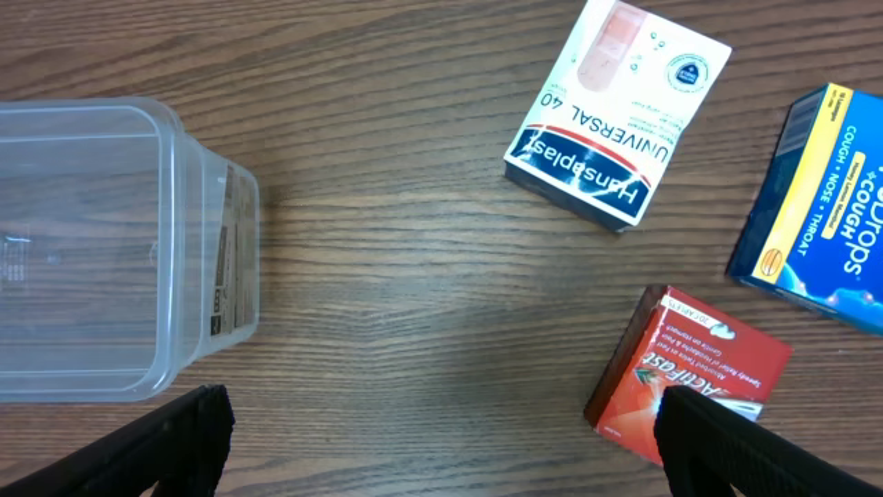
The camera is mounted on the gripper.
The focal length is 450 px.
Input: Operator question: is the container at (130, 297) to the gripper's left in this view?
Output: yep
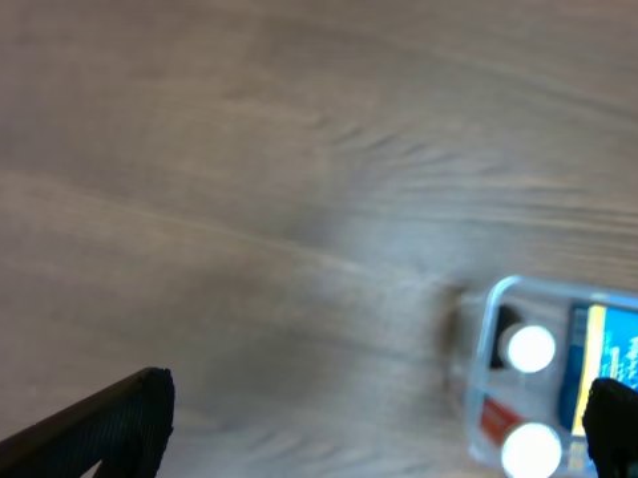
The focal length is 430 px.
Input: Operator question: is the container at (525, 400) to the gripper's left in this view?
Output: nope
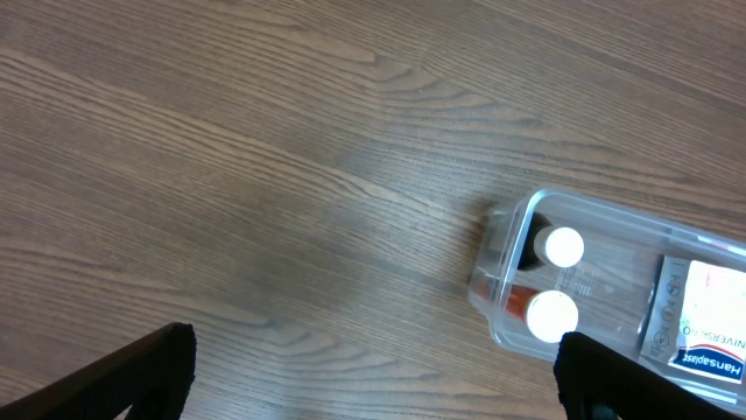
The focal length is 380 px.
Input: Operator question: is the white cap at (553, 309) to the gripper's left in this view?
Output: nope
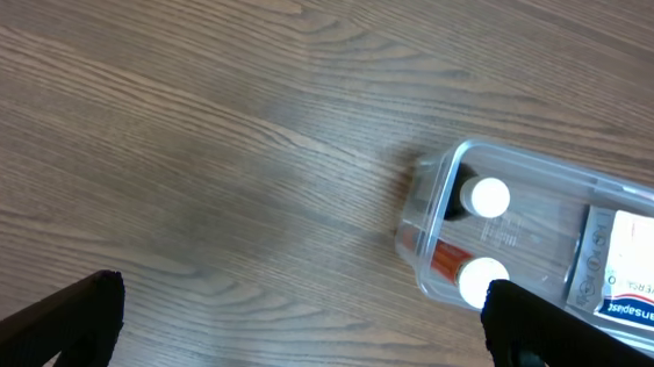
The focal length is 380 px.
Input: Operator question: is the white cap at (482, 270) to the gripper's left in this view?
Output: nope
